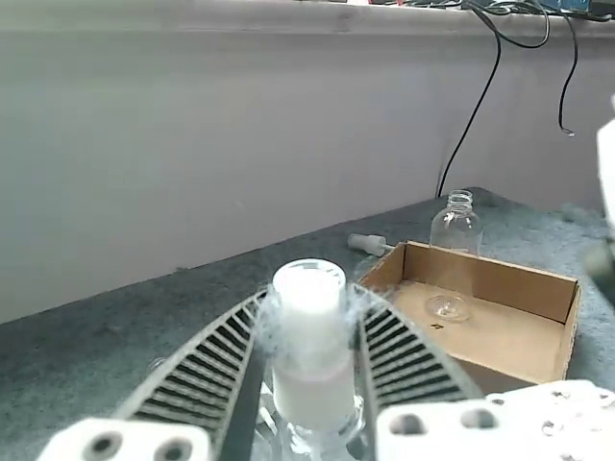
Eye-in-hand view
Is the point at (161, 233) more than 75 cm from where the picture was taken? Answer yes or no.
No
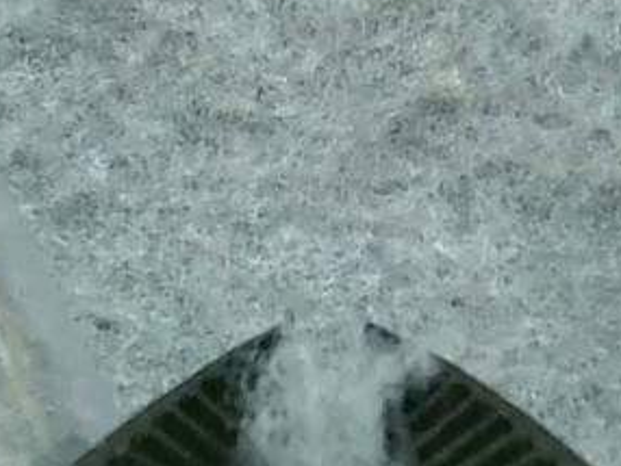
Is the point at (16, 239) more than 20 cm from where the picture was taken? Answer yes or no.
No
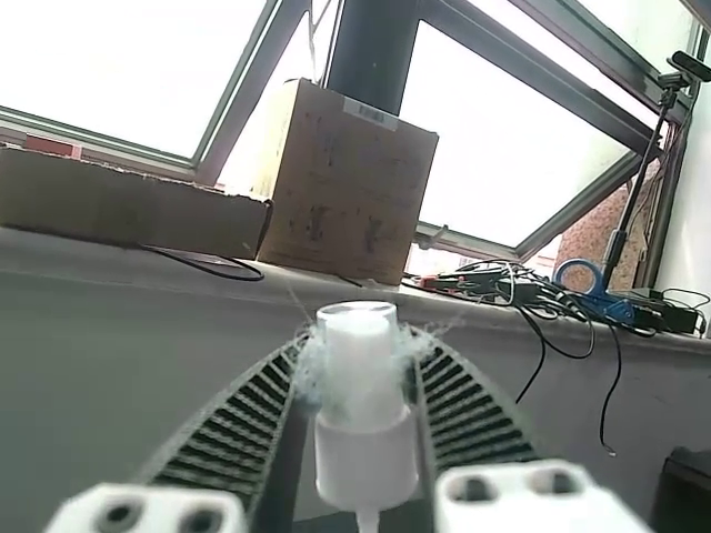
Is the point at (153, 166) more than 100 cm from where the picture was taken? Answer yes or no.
No
